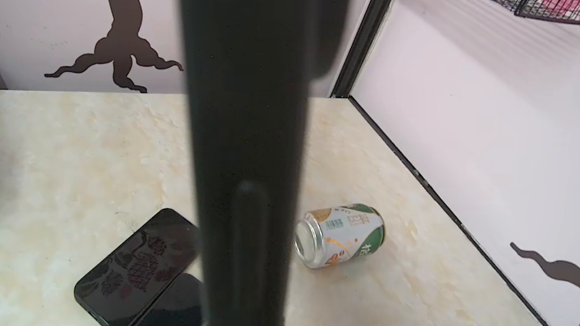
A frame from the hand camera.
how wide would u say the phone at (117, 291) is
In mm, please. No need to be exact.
72 mm
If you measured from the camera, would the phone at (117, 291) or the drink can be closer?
the phone
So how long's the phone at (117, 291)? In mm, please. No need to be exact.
146 mm
